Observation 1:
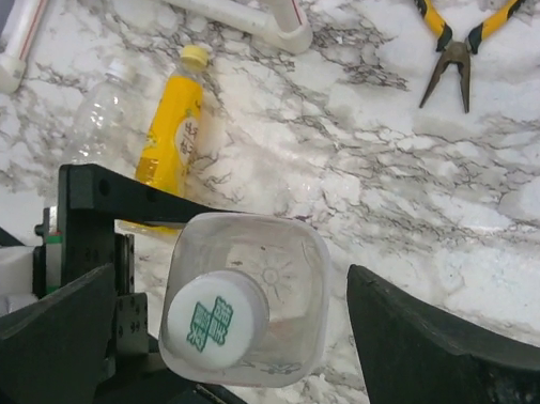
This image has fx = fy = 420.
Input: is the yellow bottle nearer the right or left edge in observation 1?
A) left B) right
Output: A)
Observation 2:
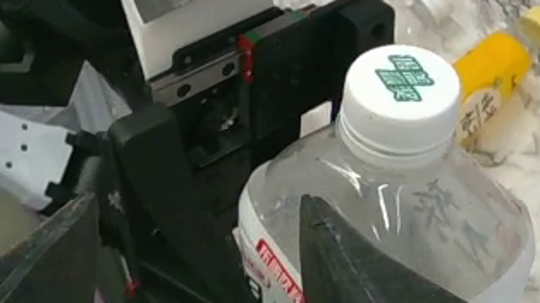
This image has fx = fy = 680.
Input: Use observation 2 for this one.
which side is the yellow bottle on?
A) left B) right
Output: B)
